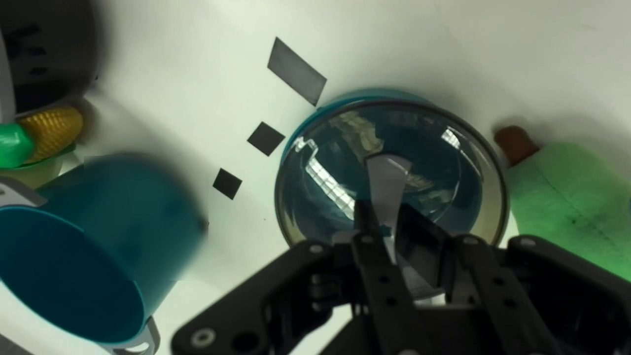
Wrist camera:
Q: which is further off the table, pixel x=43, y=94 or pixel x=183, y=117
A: Pixel x=43, y=94
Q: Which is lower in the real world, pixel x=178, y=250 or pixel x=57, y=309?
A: Pixel x=178, y=250
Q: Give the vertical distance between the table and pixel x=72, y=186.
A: Approx. 5.1 cm
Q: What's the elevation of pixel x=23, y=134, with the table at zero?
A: Approx. 3.8 cm
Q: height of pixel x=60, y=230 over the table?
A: Approx. 3.4 cm
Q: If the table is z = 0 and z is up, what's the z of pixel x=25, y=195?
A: Approx. 7.7 cm
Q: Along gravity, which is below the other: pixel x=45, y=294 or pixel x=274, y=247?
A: Pixel x=274, y=247
